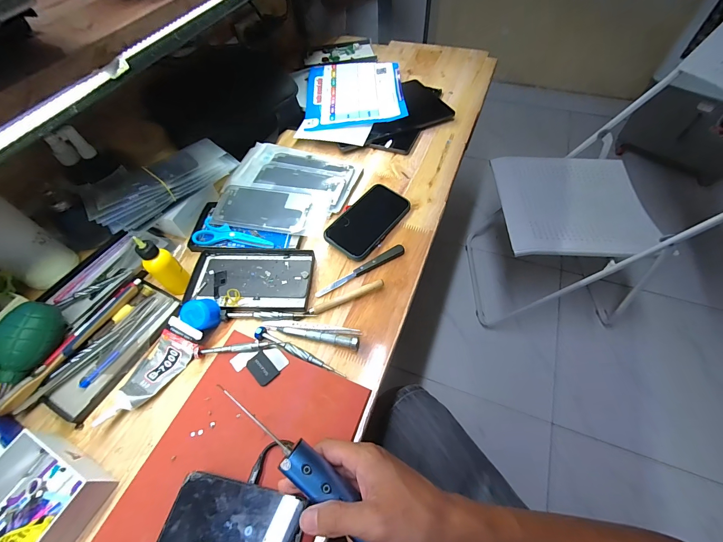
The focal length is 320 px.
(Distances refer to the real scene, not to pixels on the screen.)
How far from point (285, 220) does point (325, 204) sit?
6.9 centimetres

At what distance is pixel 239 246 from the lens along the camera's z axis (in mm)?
503

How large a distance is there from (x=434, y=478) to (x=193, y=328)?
0.394 meters

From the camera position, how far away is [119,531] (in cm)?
30.9

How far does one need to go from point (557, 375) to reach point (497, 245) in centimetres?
52.1

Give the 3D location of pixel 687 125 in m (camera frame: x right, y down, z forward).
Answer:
(1.261, -0.565, 1.239)

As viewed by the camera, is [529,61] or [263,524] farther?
[529,61]

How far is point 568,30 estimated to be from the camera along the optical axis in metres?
1.478

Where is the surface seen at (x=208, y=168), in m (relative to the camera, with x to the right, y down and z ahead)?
(-0.240, -0.161, 0.500)

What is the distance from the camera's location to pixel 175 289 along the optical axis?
1.470 ft

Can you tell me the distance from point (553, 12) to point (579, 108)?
45.9 centimetres

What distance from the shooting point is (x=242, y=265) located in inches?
19.17

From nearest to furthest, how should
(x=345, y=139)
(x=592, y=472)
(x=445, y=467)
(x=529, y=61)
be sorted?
(x=445, y=467)
(x=345, y=139)
(x=592, y=472)
(x=529, y=61)

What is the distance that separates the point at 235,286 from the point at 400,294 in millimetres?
238

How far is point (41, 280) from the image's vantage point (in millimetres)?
469

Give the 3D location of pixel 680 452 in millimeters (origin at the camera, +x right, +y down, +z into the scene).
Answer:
(888, 505, 892)

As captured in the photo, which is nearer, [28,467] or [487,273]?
[28,467]

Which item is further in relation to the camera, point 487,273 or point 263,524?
point 487,273

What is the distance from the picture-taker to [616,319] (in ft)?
3.701

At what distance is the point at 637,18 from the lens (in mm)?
1264

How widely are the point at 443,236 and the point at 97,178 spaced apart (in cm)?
107.7

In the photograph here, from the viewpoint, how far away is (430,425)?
509 mm

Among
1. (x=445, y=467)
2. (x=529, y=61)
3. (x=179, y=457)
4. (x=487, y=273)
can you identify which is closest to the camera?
(x=179, y=457)
